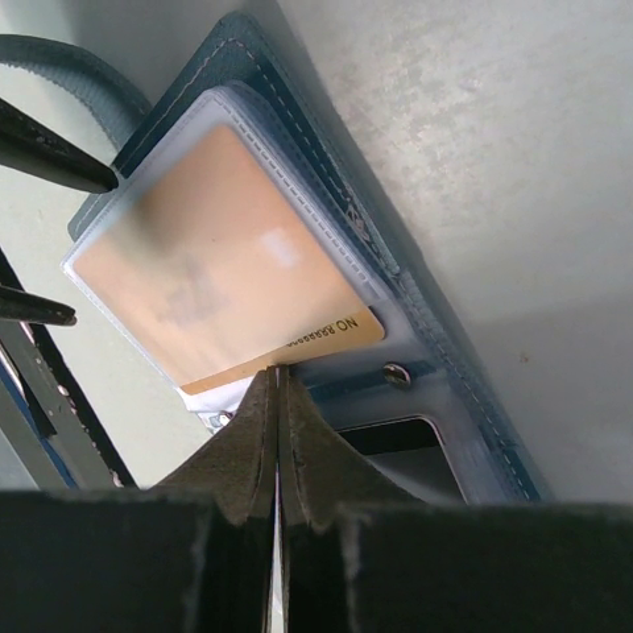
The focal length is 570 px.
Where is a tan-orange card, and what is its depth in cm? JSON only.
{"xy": [211, 273], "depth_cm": 13.4}
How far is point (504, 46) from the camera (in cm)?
8.3
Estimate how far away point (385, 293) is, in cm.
11.1
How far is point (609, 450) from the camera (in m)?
0.10
